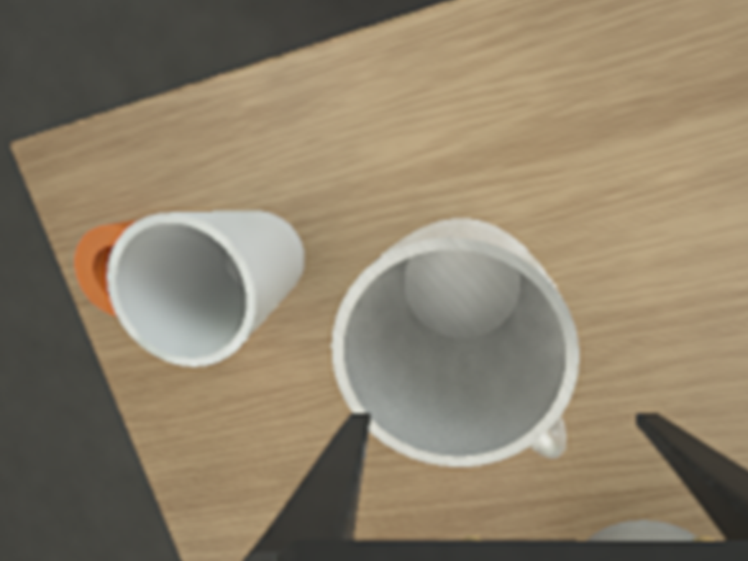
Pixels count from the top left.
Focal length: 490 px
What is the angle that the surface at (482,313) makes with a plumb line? About 90 degrees
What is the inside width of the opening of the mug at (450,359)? About 8 cm
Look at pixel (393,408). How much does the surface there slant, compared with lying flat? About 89 degrees
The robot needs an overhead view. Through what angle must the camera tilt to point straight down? About 18 degrees
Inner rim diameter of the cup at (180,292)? About 6 cm
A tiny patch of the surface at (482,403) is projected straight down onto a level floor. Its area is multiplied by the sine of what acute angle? About 2 degrees
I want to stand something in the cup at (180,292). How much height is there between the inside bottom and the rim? About 8 cm
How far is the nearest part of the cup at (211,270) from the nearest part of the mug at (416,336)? About 4 cm
